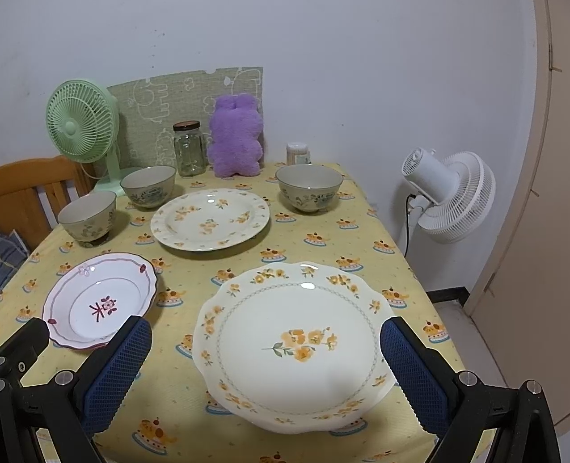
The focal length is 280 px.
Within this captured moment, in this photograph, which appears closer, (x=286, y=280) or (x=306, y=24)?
(x=286, y=280)

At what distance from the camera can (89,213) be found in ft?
1.468

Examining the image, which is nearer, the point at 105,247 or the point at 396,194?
the point at 105,247

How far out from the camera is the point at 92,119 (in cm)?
45.0

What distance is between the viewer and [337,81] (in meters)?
0.677

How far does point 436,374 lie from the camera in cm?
6.8

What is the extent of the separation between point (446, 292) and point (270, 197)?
115.1cm

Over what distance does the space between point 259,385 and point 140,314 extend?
152 millimetres

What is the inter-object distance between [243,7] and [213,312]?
72.4 cm

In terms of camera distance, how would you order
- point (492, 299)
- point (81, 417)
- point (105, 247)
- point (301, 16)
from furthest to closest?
point (492, 299) → point (301, 16) → point (105, 247) → point (81, 417)

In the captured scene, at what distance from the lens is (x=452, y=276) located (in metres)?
1.168

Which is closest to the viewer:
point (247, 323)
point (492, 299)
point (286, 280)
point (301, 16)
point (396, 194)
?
point (247, 323)

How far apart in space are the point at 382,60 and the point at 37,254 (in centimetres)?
98.0

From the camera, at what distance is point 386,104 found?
71.9cm

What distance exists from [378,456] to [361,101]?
0.798 meters

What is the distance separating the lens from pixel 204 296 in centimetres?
34.1

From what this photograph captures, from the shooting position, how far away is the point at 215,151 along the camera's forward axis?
657mm

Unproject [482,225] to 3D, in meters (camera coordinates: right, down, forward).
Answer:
(0.884, -0.036, 0.998)

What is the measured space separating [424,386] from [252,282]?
10.76 inches

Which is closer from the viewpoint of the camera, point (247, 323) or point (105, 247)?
point (247, 323)

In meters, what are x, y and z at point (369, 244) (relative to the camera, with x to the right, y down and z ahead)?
(0.143, 0.021, 0.450)

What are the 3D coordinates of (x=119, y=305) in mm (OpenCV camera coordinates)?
(-218, 97, 307)

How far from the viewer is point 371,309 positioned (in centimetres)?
29.8
